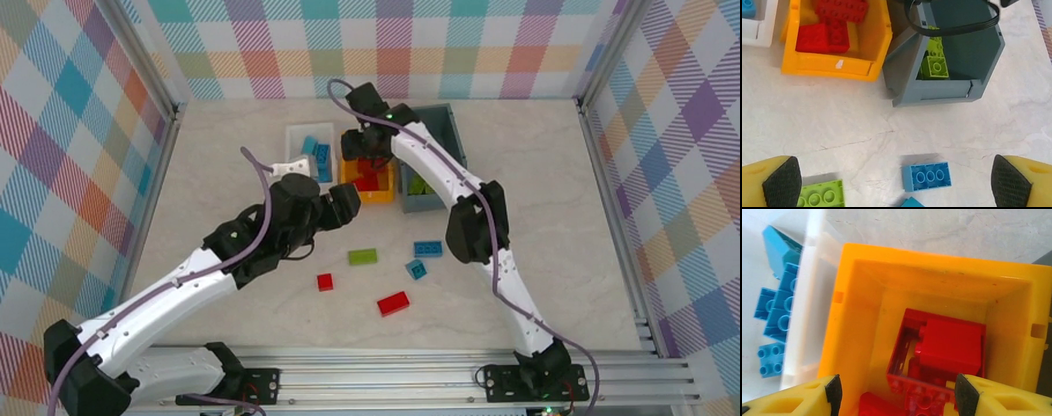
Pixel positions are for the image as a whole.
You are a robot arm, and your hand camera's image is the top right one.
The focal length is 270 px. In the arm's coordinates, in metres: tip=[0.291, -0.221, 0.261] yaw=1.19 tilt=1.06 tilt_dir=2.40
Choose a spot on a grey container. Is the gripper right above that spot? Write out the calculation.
Grey container: pixel (943, 89)
Spot straight below the gripper: (766, 200)
Error right in the image ≈ 0.190 m
Error up in the image ≈ 0.143 m
Image right, in the arm's axes = (cos(yaw), sin(yaw)) = (cos(1.19), sin(1.19)) = (0.372, 0.928)
Image up, in the arm's axes = (-sin(yaw), cos(yaw)) = (-0.928, 0.372)
Move = error right × image right + error up × image up = 0.190 × (0.372, 0.928) + 0.143 × (-0.928, 0.372) = (-0.062, 0.230) m
Target = tip + move = (0.291, -0.221) + (-0.062, 0.230) = (0.229, 0.009) m
Distance to move = √((-0.062)² + 0.230²) = 0.238 m
Lined up (within 0.02 m)? 0.238 ≥ 0.02, so no
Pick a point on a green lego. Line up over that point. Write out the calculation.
Green lego: pixel (819, 198)
Spot straight below the gripper: (766, 200)
Error right in the image ≈ 0.051 m
Error up in the image ≈ 0.003 m
Image right, in the arm's axes = (cos(yaw), sin(yaw)) = (cos(1.19), sin(1.19)) = (0.372, 0.928)
Image up, in the arm's axes = (-sin(yaw), cos(yaw)) = (-0.928, 0.372)
Move = error right × image right + error up × image up = 0.051 × (0.372, 0.928) + 0.003 × (-0.928, 0.372) = (0.016, 0.048) m
Target = tip + move = (0.291, -0.221) + (0.016, 0.048) = (0.307, -0.173) m
Distance to move = √(0.016² + 0.048²) = 0.051 m
Already lined up (within 0.02 m)? 0.051 ≥ 0.02, so no
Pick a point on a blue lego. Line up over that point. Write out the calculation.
Blue lego: pixel (926, 176)
Spot straight below the gripper: (766, 200)
Error right in the image ≈ 0.184 m
Error up in the image ≈ 0.033 m
Image right, in the arm's axes = (cos(yaw), sin(yaw)) = (cos(1.19), sin(1.19)) = (0.372, 0.928)
Image up, in the arm's axes = (-sin(yaw), cos(yaw)) = (-0.928, 0.372)
Move = error right × image right + error up × image up = 0.184 × (0.372, 0.928) + 0.033 × (-0.928, 0.372) = (0.038, 0.183) m
Target = tip + move = (0.291, -0.221) + (0.038, 0.183) = (0.329, -0.038) m
Distance to move = √(0.038² + 0.183²) = 0.187 m
Already lined up (within 0.02 m)? 0.187 ≥ 0.02, so no
